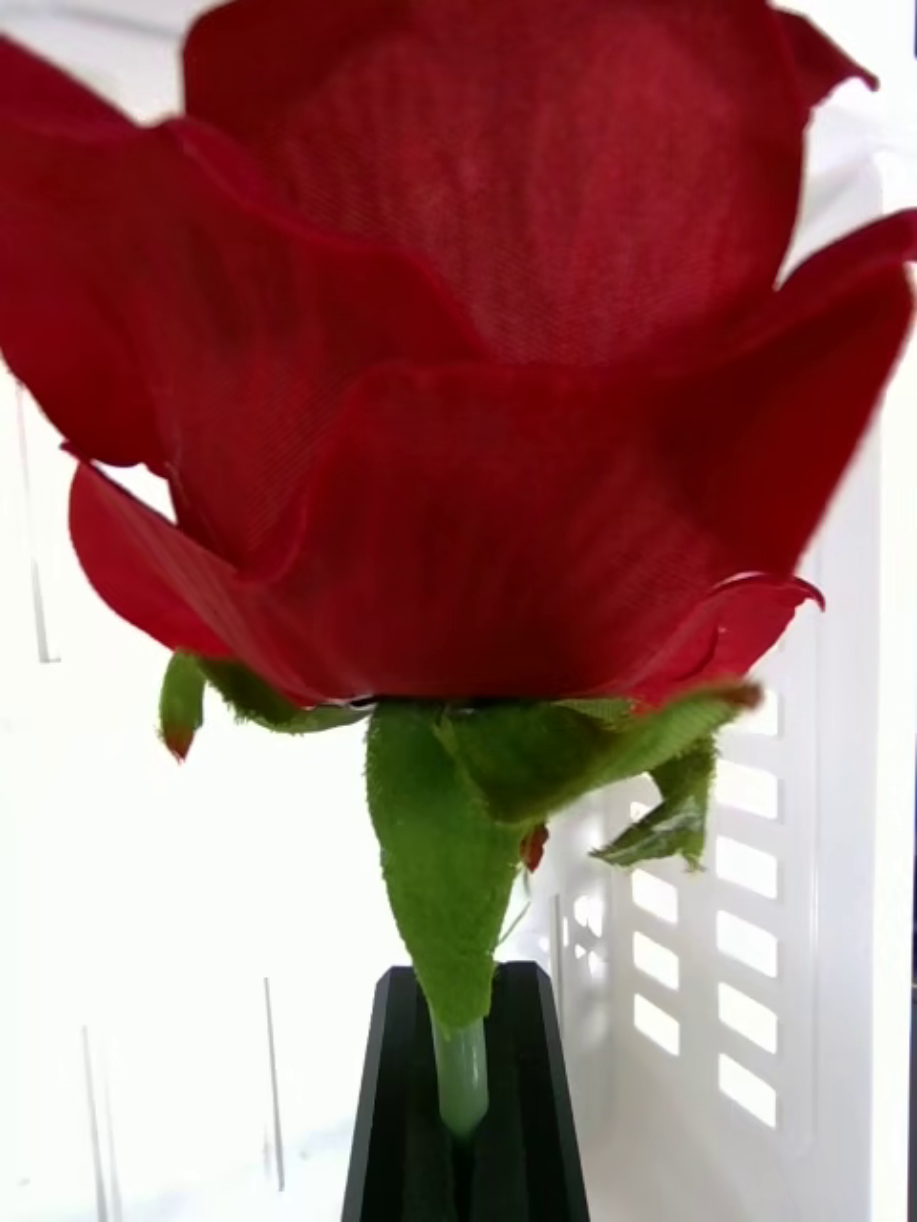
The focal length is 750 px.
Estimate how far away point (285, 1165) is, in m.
0.239
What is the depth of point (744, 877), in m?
0.237
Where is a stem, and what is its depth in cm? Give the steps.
Position in the image: (463, 1096)
Opposite edges: (458, 1031), (467, 1140)
Span in pixels = √((467 − 458)² + (1140 − 1031)²) = 109 px
Real span ≈ 1.2 cm
Distance = focal length × real span ÷ span in pixels = 750 × 1.2 ÷ 109 = 8.3 cm
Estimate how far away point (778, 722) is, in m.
0.221
